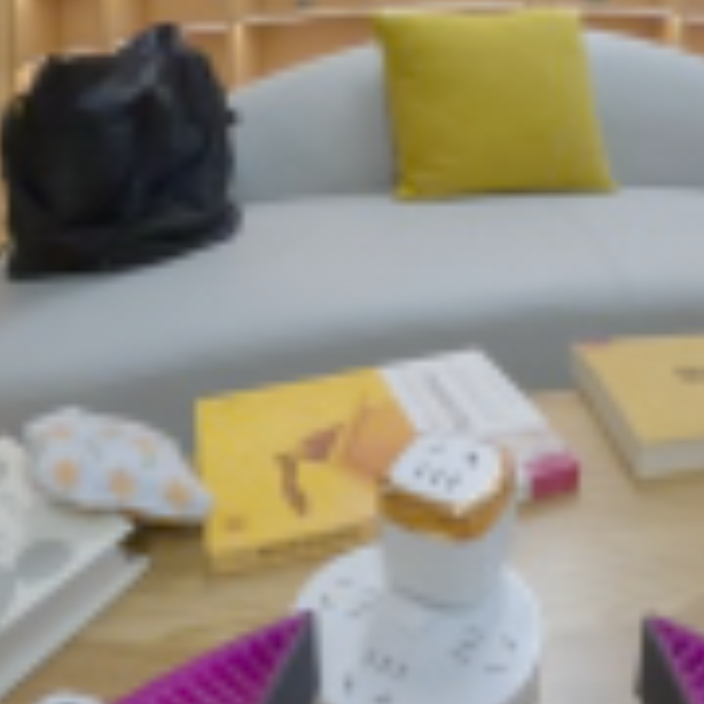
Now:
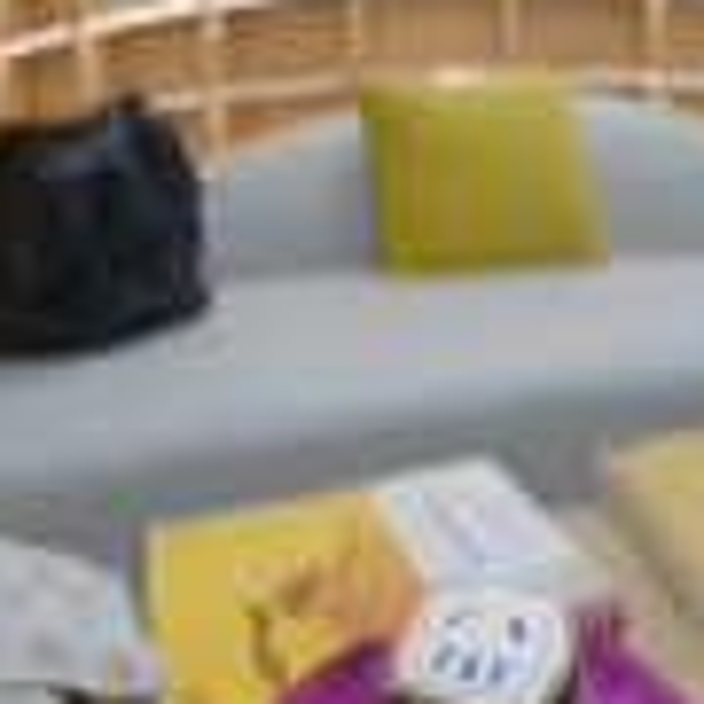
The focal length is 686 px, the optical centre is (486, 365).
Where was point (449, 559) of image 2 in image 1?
[440, 420]
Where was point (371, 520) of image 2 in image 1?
[380, 391]
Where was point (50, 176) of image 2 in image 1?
[93, 105]
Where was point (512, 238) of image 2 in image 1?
[521, 164]
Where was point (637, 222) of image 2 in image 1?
[641, 153]
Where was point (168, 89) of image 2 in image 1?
[194, 18]
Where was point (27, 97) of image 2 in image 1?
[51, 27]
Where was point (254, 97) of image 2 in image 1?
[277, 22]
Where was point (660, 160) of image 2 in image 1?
[666, 95]
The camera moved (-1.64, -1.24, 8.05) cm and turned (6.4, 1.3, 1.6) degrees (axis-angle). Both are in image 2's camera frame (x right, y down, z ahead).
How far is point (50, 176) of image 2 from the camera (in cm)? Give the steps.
In image 1: (93, 105)
Lens distortion: too large to triangulate
Depth by eye: about 64.4 cm
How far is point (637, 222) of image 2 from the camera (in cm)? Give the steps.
In image 1: (641, 153)
Lens distortion: too large to triangulate
Depth by eye: about 122.5 cm
